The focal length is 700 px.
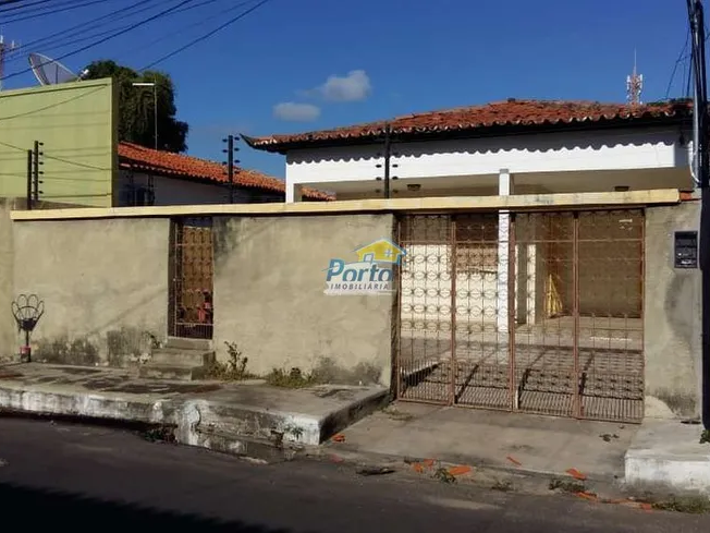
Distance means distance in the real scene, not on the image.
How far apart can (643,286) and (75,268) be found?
25.4 feet

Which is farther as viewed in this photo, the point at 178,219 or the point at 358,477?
the point at 178,219

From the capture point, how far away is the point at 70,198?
12.3m

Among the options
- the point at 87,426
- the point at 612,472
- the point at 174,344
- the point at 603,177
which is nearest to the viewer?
the point at 612,472

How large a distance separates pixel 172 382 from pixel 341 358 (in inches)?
88.9

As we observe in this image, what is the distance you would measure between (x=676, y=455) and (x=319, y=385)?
4.08 m

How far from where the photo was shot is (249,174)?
892 inches

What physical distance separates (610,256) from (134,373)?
6.27 metres

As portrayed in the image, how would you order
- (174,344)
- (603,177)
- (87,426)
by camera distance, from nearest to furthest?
(87,426) → (174,344) → (603,177)

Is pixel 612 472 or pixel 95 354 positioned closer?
pixel 612 472

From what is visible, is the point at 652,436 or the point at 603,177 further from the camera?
the point at 603,177

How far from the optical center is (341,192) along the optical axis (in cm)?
1578

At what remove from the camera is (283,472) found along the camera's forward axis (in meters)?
5.82

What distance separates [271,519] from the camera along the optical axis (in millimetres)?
4572

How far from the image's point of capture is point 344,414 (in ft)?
22.7

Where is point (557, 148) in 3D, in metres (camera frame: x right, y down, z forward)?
(3.51, -2.04, 12.08)

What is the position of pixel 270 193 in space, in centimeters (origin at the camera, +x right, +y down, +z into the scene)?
(-250, -217, 2079)

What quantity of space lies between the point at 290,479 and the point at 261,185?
50.9 feet

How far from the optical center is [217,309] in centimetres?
897

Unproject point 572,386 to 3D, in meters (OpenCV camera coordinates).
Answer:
(2.41, 1.33, 7.69)

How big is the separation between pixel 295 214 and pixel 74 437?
3.43m

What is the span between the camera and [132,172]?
645 inches

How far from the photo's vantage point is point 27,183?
11.6 metres
